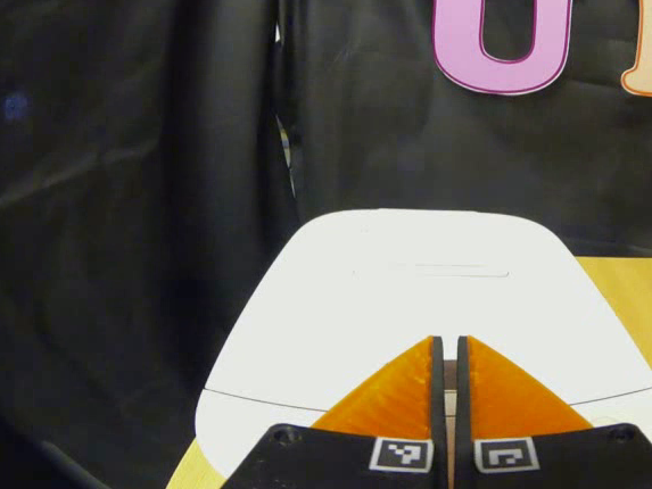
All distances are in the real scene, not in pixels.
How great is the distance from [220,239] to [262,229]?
0.345ft

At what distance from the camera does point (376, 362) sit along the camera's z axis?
0.18 metres

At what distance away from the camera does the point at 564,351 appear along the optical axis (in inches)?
5.93

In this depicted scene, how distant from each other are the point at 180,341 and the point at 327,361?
1.741ft

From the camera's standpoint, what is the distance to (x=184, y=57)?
497mm

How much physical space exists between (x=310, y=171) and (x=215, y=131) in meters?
0.23

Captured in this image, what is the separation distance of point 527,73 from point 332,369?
0.58m

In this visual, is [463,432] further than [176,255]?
No

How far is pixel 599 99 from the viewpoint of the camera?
42.8 cm

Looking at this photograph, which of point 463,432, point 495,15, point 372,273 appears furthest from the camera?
point 495,15

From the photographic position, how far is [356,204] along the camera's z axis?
744mm

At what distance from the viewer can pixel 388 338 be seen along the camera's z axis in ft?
0.64

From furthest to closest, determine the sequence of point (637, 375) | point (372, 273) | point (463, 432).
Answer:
1. point (372, 273)
2. point (637, 375)
3. point (463, 432)

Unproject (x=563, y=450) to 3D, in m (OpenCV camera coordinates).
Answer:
(0.048, 0.060, 0.060)

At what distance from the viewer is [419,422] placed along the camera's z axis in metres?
0.09

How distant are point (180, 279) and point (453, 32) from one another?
0.68 m

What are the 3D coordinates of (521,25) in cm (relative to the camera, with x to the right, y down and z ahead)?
(30.1, -41.4, 43.3)

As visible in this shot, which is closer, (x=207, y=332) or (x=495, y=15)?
(x=495, y=15)

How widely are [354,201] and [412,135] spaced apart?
0.651 feet

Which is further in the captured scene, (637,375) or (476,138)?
(476,138)

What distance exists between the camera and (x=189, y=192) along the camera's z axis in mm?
600

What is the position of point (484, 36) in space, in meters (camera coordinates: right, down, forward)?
(0.246, -0.399, 0.476)

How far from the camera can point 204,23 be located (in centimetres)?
49.2
